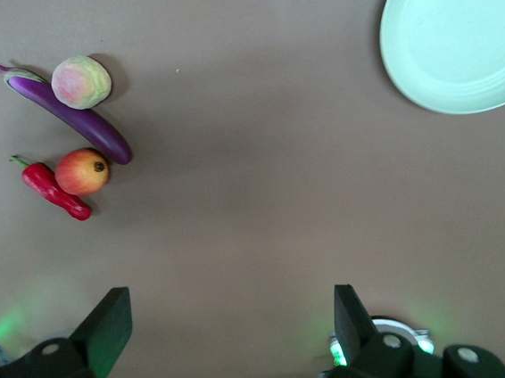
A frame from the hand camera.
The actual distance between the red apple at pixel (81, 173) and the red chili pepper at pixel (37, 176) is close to 4.5 in.
